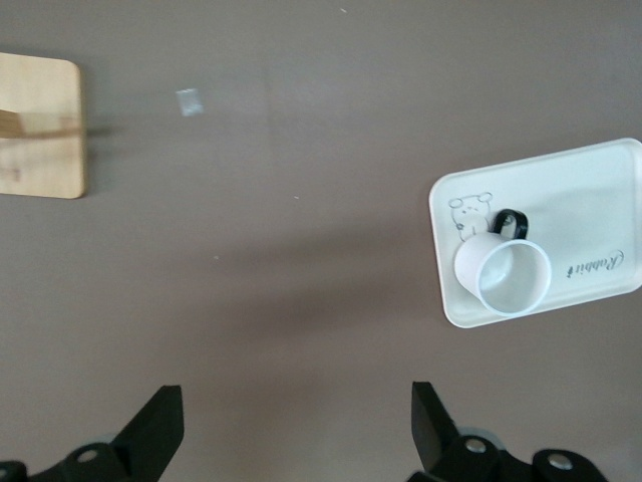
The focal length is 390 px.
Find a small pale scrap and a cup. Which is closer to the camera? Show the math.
Small pale scrap: pixel (191, 102), depth ≈ 46.9 cm
Cup: pixel (507, 271), depth ≈ 54.4 cm
Depths: 46.9 < 54.4
Answer: small pale scrap
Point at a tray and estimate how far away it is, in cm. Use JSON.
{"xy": [578, 196], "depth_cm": 52.8}
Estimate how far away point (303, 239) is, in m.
0.51
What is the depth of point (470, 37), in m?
0.48
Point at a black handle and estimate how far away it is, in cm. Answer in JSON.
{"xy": [503, 216], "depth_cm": 51.4}
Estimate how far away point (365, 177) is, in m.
0.50
